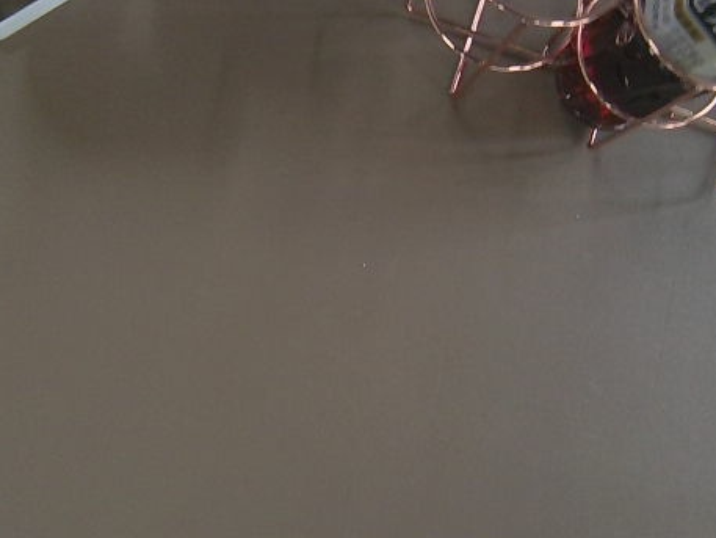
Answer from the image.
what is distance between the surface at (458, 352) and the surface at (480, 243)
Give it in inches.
About 2.7 inches.
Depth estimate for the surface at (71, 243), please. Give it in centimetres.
I'd say 42.8 centimetres.
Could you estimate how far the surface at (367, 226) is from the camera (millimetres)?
450 millimetres, roughly.
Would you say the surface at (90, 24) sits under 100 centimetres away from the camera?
Yes.
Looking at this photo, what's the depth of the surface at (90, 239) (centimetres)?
Approximately 43.0 centimetres.
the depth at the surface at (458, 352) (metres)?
It's roughly 0.445 metres from the lens.
